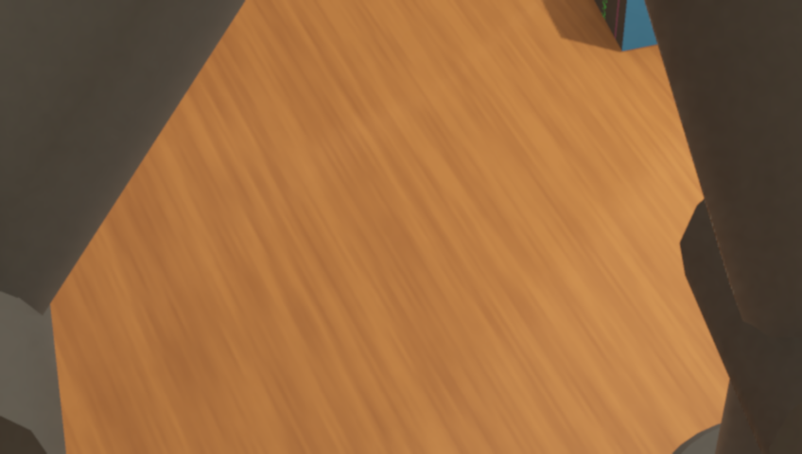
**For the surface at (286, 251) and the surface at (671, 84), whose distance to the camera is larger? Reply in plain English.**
Farther: the surface at (286, 251)

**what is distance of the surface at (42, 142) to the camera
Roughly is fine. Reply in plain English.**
Estimated at 285 millimetres.

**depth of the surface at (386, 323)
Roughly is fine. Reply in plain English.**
Somewhere near 734 millimetres.

